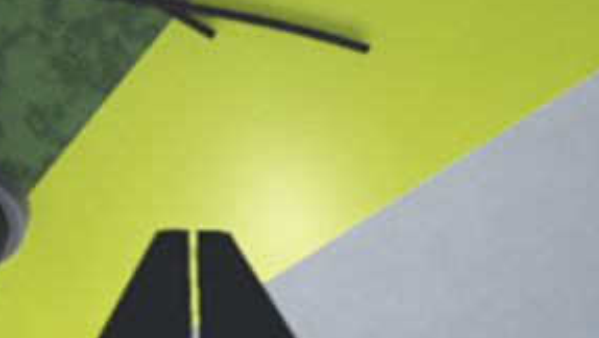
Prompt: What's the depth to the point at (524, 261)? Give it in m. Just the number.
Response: 1.86

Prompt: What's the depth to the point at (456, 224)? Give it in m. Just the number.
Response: 1.74

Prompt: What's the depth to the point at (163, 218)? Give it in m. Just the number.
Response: 0.41

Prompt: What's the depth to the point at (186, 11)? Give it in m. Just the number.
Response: 0.32

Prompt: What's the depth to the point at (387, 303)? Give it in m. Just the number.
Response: 1.88

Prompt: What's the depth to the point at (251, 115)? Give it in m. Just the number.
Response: 0.37

